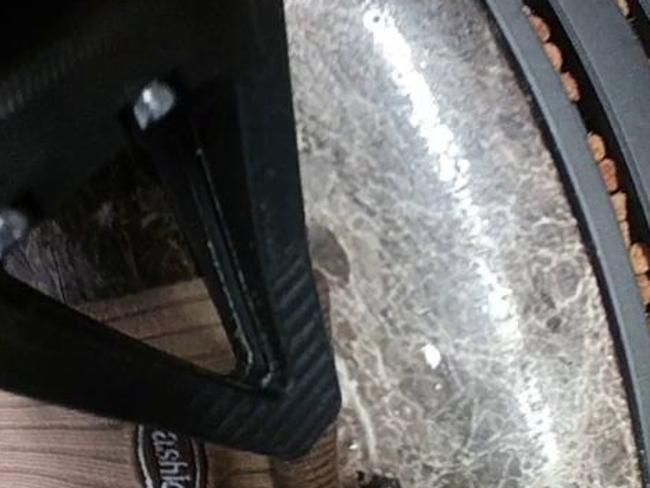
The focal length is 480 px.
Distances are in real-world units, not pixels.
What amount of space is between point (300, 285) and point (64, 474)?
8.1 cm

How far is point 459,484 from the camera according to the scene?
94 mm

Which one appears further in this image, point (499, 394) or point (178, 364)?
point (499, 394)

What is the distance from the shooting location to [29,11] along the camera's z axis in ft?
0.116

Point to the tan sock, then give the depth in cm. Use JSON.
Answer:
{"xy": [38, 444], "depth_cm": 9.6}

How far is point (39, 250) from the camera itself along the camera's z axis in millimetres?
100

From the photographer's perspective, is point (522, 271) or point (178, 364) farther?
point (522, 271)

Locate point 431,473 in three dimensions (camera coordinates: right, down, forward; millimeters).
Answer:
(24, 50, 95)

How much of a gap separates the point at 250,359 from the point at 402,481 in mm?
47

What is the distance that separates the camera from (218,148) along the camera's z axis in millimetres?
64

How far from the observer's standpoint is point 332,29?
0.101 meters

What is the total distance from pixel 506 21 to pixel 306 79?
0.163 ft

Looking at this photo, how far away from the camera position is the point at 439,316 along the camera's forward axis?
0.096 metres

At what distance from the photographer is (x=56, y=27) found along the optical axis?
37 mm

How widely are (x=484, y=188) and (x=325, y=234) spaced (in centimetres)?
3.5

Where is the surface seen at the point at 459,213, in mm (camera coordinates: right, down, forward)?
(28, -7, 97)

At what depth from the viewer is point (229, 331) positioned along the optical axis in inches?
3.26
